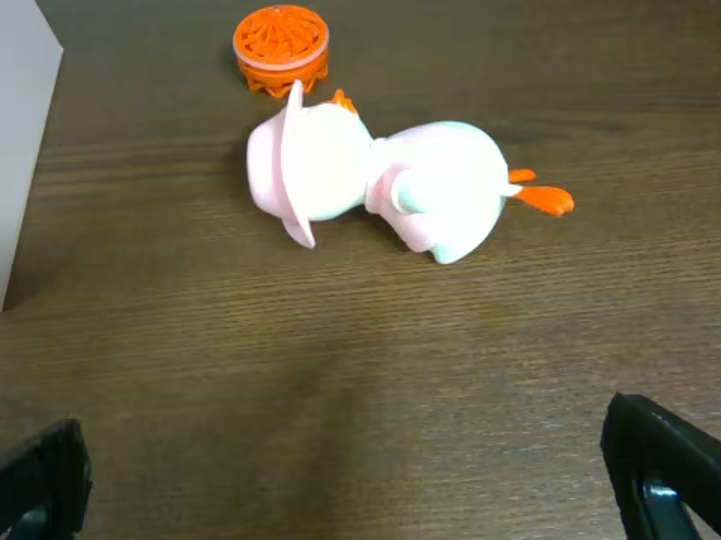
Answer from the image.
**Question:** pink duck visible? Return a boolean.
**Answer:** true

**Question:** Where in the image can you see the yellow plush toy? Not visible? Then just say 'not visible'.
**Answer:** not visible

